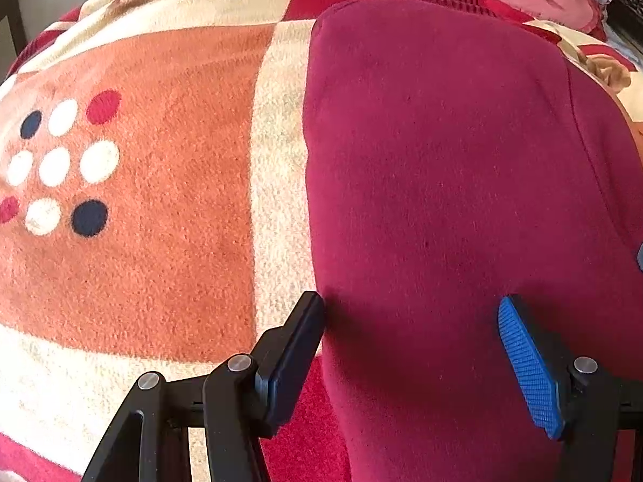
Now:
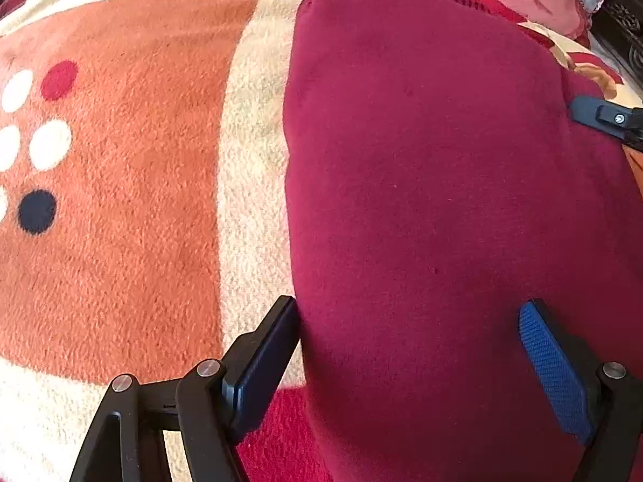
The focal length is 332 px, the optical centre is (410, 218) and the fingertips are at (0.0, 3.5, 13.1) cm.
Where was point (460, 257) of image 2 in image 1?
[456, 243]
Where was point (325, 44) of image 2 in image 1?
[336, 61]
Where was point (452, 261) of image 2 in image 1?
[449, 247]
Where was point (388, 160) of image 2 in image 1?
[389, 161]
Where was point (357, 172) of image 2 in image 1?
[362, 172]
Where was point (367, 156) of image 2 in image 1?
[371, 158]
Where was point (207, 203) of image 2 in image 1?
[242, 202]
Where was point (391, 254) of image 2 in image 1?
[394, 241]
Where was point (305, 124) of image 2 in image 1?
[321, 131]
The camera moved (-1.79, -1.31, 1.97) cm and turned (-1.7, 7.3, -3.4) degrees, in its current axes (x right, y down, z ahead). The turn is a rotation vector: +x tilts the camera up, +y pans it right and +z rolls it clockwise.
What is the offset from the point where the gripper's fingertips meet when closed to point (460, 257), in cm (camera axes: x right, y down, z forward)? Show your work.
In image 1: (456, 243)
Lens distortion: small
Corrected for the turn = (456, 243) rotated by (1.7, -7.3, 3.4) degrees = (412, 234)
Parallax in x = 412 - 460 = -48 px
Pixels from centre = 412 - 410 = 2 px
Depth = (focal length · move right - pixels from centre · move ahead) / parallax = (332 · (-1.79) - 2 · 1.97) / (-48) = (-594.28 - 3.94) / (-48) = -598.22 / (-48) = 12.5 cm
Right of the camera = (x - centre x) · depth / focal length = (460 - 410) · 12.5 / 332 = 1.9 cm
Down from the camera = (y - centre y) · depth / focal length = (257 - 218) · 12.5 / 332 = 1.5 cm
Offset = (right, down, depth) - fingertips = (1.9, 1.5, 12.5) - (0.0, 3.5, 13.1) = (1.9, -2.0, -0.6) cm
Between the fingers? no
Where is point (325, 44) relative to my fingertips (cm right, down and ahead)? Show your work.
In image 1: (336, 61)
Lens distortion: too large to triangulate
Depth ≈ 14.6 cm
Right of the camera ≈ -4.3 cm
Down from the camera ≈ -8.7 cm
Offset = (right, down, depth) - fingertips = (-4.3, -8.7, 14.6) - (0.0, 3.5, 13.1) = (-4.3, -12.2, 1.5) cm
Between the fingers? no
